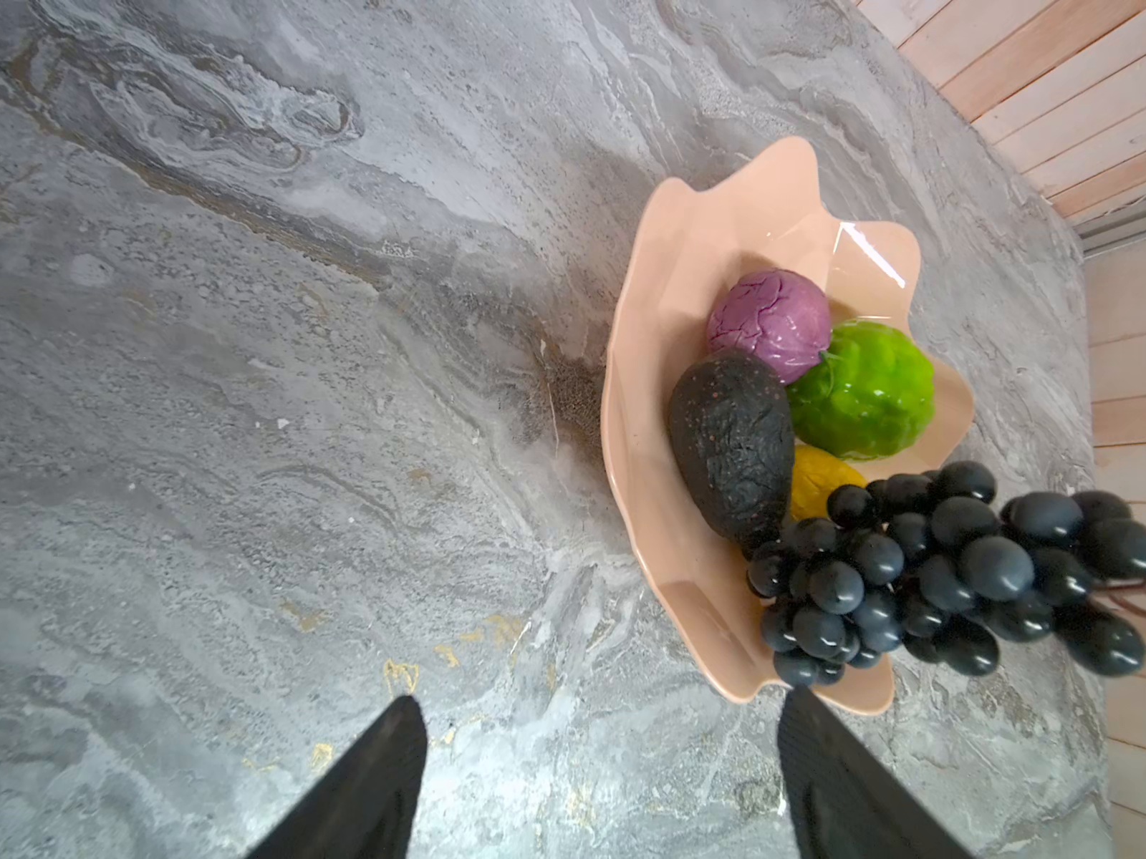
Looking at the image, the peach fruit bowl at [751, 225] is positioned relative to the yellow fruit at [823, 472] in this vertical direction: up.
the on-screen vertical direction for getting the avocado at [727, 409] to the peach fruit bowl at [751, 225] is up
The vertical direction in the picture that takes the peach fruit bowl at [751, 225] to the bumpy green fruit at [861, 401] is down.
